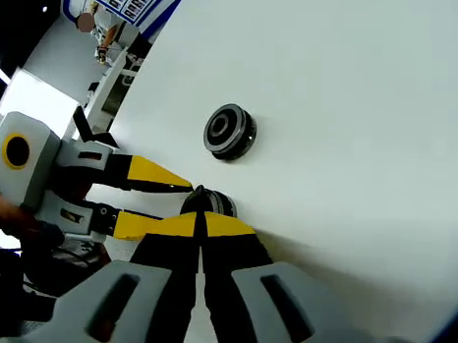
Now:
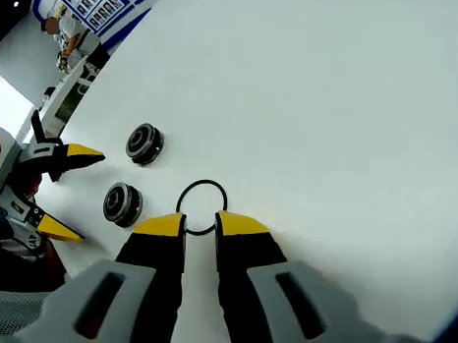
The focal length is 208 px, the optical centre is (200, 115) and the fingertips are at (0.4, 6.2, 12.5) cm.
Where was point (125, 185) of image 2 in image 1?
[207, 190]
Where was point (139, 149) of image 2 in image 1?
[226, 141]
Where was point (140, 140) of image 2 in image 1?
[225, 127]
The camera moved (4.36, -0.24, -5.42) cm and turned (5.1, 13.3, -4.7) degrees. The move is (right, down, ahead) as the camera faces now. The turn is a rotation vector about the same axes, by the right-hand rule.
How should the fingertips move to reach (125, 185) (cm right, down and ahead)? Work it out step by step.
Match in image 1: (207, 190)
Lens distortion: too large to triangulate
Depth ≈ 17.9 cm
Right of the camera ≈ -7.1 cm
Down from the camera ≈ 6.6 cm
Offset = (right, down, depth) − fingertips = (-7.1, 6.6, 17.9) − (0.4, 6.2, 12.5) = (-7.5, 0.4, 5.4) cm
Between the fingers? no
